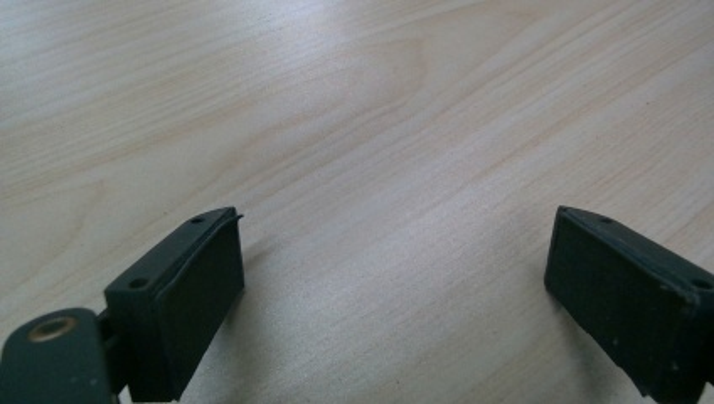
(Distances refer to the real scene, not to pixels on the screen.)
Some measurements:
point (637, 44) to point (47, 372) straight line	20.4 cm
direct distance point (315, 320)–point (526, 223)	7.0 cm
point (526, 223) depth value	11.4 cm
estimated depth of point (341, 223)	11.4 cm
